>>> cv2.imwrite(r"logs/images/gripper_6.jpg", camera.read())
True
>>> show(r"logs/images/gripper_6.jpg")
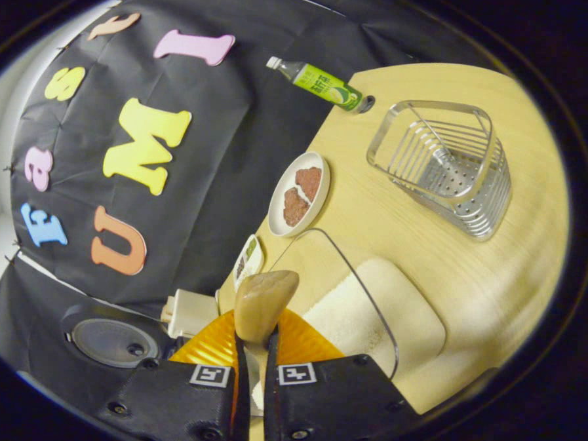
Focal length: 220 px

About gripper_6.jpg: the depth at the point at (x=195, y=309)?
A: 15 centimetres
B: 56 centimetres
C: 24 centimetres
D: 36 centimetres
B
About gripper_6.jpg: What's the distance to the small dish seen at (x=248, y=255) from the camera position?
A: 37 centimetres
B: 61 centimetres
B
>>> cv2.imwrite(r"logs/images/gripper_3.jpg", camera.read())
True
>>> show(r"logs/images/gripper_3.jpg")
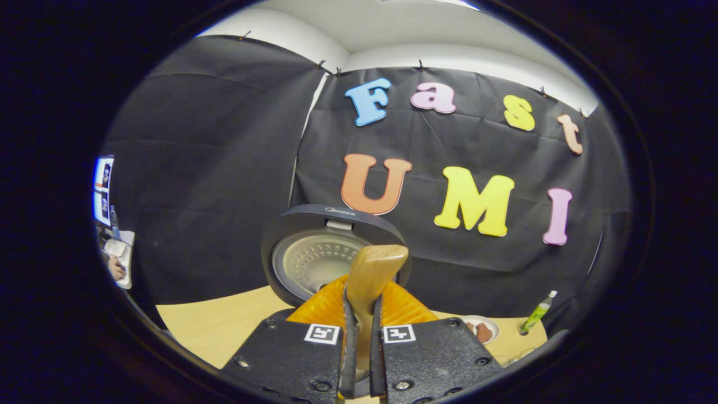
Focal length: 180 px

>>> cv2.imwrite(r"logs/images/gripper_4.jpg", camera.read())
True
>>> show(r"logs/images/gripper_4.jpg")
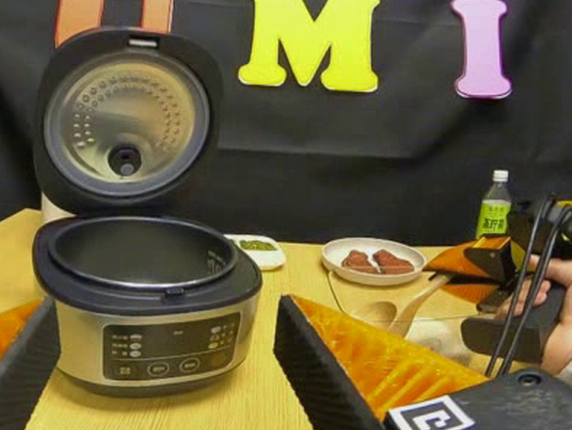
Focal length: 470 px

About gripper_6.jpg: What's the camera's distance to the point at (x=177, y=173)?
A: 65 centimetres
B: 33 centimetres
A
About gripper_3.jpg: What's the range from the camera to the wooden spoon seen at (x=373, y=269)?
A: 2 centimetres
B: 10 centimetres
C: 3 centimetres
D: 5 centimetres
B
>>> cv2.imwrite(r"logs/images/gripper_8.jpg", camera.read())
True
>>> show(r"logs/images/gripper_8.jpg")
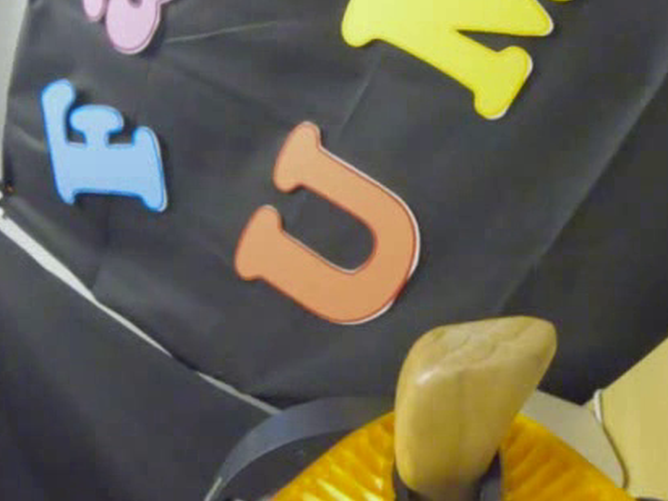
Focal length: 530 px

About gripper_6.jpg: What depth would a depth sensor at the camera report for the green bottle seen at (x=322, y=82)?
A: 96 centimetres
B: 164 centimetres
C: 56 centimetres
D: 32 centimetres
D
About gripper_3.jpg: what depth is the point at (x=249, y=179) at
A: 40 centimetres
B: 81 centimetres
B
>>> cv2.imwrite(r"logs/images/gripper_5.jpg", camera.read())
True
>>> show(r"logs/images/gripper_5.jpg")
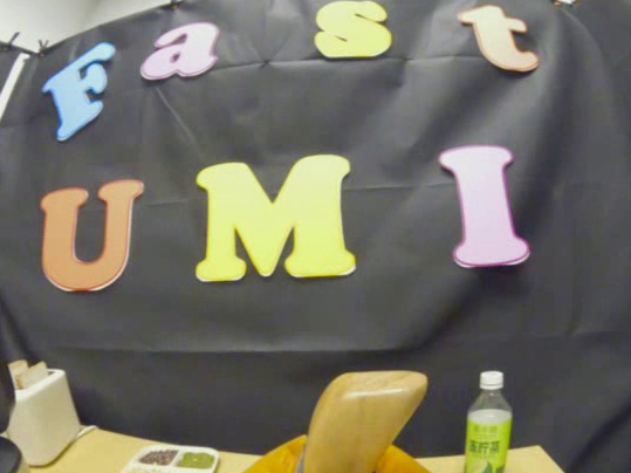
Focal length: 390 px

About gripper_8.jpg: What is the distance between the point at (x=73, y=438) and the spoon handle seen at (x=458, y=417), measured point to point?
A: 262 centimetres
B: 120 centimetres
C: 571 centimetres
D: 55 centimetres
B
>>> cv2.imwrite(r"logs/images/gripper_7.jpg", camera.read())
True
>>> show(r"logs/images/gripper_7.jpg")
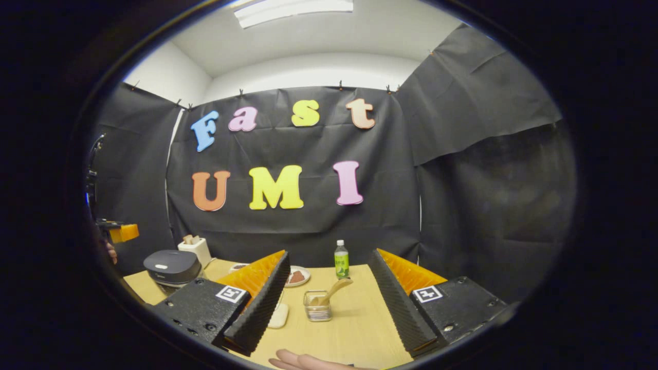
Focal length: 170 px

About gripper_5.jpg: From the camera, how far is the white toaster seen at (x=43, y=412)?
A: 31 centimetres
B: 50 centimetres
B
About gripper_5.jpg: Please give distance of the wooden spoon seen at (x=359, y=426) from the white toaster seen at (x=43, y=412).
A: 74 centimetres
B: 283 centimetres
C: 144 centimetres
A
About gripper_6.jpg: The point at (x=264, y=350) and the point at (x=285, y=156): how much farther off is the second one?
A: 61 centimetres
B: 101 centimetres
A
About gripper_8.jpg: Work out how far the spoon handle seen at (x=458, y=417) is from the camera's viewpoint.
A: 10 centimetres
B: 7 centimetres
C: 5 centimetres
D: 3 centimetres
A
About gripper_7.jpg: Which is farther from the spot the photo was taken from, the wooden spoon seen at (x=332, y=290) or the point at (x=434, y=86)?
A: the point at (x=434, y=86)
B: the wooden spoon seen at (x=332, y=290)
A
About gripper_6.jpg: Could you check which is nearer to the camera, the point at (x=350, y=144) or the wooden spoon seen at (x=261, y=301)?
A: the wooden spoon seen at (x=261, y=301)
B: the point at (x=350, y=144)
A
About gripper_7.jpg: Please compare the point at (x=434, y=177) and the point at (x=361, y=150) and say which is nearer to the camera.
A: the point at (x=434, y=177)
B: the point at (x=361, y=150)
A
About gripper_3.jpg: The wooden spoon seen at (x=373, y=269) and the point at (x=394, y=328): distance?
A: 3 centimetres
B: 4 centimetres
B
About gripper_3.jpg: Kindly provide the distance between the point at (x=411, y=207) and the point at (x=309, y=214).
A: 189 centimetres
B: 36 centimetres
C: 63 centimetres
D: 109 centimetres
C
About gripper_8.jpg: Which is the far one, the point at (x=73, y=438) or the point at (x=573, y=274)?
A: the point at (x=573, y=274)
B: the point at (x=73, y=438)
B
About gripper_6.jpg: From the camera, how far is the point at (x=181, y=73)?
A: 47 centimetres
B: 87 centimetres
A
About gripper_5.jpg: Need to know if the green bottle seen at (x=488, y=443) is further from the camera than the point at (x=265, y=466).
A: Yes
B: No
A
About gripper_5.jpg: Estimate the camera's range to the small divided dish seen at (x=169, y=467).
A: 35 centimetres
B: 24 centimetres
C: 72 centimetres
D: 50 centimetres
D
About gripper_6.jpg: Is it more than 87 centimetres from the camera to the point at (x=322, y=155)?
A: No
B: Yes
A
